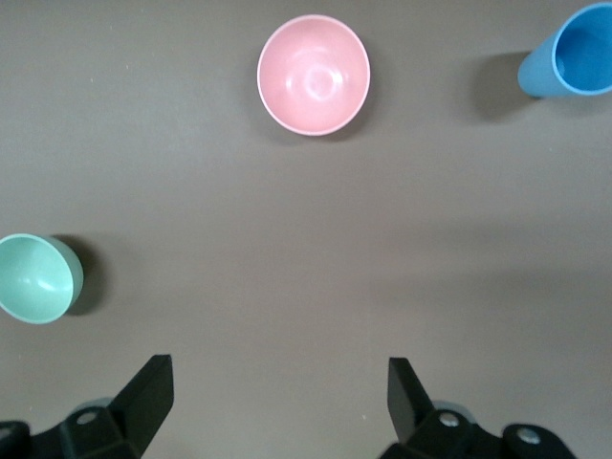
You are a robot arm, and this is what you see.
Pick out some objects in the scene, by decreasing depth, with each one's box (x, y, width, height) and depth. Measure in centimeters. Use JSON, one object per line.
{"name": "mint green cup", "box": [0, 233, 83, 91], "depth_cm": 56.9}
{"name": "pink bowl", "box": [257, 15, 113, 121], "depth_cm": 47.8}
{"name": "blue cup", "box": [518, 2, 94, 96], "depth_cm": 43.6}

